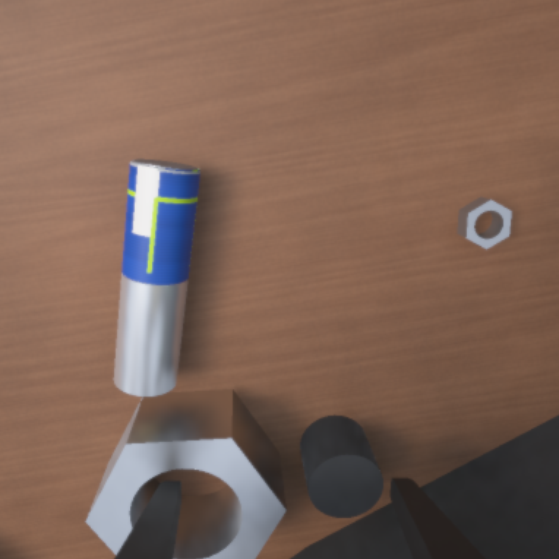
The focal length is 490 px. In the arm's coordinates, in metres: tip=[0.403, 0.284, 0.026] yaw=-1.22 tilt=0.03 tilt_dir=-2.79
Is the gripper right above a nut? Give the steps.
Nut: pixel (205, 518)
Where the gripper would land: (279, 430)
Offset right in the picture ≈ -0.019 m
Offset up in the picture ≈ -0.019 m
Picture right, in the arm's axes = (cos(yaw), sin(yaw)) = (cos(-1.22), sin(-1.22)) = (0.344, -0.939)
Picture up, in the arm's axes = (-sin(yaw), cos(yaw)) = (0.939, 0.344)
Move = offset right × picture right + offset up × picture up = -0.019 × (0.344, -0.939) + (-0.019) × (0.939, 0.344) = (-0.024, 0.011) m
Target = tip + move = (0.403, 0.284) + (-0.024, 0.011) = (0.379, 0.295) m
Length of the move = √((-0.024)² + 0.011²) = 0.026 m
Lined up (within 0.02 m)? 0.026 ≥ 0.02, so no
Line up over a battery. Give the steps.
Battery: pixel (154, 275)
Where the gripper would land: (279, 430)
Offset right in the picture ≈ -0.028 m
Offset up in the picture ≈ 0.046 m
Picture right, in the arm's axes = (cos(yaw), sin(yaw)) = (cos(-1.22), sin(-1.22)) = (0.344, -0.939)
Picture up, in the arm's axes = (-sin(yaw), cos(yaw)) = (0.939, 0.344)
Move = offset right × picture right + offset up × picture up = -0.028 × (0.344, -0.939) + 0.046 × (0.939, 0.344) = (0.034, 0.042) m
Target = tip + move = (0.403, 0.284) + (0.034, 0.042) = (0.437, 0.326) m
Length of the move = √(0.034² + 0.042²) = 0.054 m
Lined up already (within 0.02 m)? 0.054 ≥ 0.02, so no
